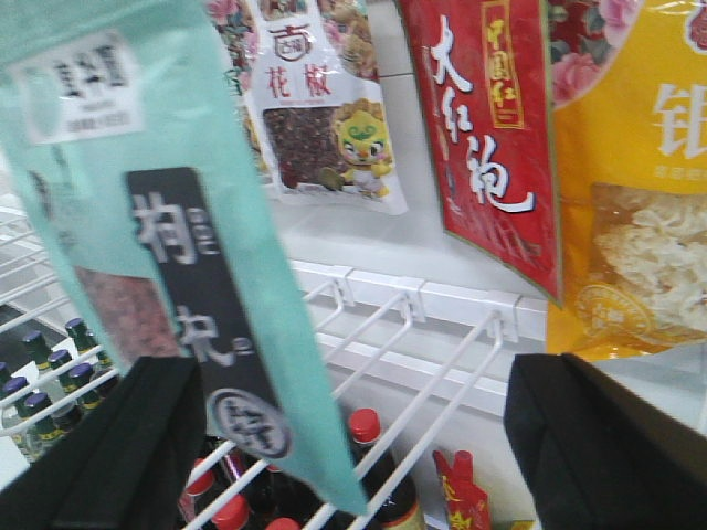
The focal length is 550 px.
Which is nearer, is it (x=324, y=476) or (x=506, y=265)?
(x=324, y=476)

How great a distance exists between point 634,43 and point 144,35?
0.208m

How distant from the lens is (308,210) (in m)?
0.553

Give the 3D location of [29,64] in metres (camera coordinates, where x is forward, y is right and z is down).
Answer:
(0.164, -0.096, -0.055)

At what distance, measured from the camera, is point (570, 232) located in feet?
0.999

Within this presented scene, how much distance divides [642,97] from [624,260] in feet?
0.282

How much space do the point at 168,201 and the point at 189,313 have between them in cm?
3.6

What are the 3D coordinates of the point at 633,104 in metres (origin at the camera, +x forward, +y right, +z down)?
(0.248, 0.128, -0.065)

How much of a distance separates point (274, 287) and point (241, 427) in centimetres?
6.0

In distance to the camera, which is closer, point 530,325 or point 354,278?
point 530,325

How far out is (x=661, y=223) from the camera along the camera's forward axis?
270mm

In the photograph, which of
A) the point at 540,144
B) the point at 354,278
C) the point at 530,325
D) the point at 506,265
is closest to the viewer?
the point at 540,144

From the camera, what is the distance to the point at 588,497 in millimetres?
76

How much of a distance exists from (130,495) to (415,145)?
0.374 metres

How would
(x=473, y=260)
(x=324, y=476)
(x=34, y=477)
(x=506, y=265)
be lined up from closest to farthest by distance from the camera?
(x=34, y=477) < (x=324, y=476) < (x=506, y=265) < (x=473, y=260)

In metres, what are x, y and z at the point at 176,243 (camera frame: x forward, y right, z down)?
(0.151, -0.048, -0.001)

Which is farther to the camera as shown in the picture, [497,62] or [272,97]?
[272,97]

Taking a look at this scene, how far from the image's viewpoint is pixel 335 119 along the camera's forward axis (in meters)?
0.392

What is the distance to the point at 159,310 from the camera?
0.565 feet

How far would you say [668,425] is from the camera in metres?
0.083

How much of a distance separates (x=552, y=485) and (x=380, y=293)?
1.370ft

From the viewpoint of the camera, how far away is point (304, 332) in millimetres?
150

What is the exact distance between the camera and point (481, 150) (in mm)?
320
